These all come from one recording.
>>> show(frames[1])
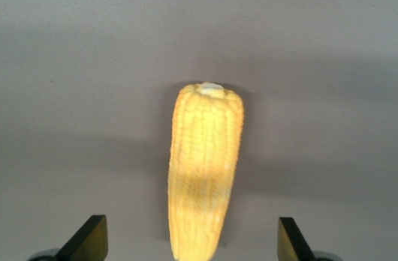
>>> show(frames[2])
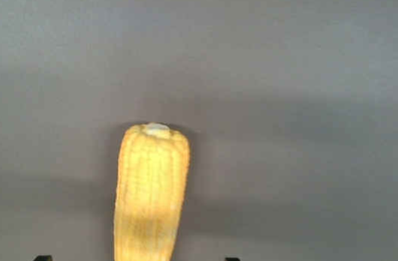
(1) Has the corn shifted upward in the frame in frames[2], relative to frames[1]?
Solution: No.
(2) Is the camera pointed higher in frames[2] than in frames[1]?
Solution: Yes.
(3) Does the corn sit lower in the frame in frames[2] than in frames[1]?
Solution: Yes.
